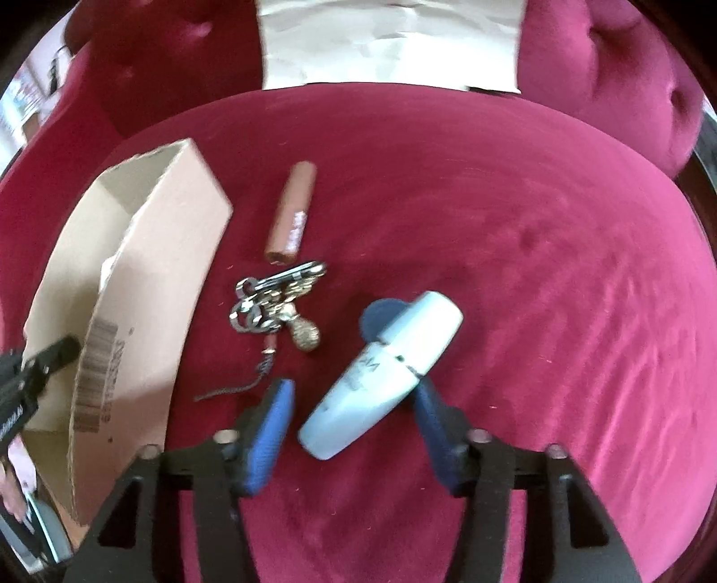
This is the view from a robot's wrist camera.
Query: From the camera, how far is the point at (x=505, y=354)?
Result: 12.5 centimeters.
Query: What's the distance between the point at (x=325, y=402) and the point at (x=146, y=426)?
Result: 10.2 centimeters.
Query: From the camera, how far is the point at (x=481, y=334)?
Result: 12.9 centimeters.
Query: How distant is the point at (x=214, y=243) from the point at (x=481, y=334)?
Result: 16.6 centimeters.
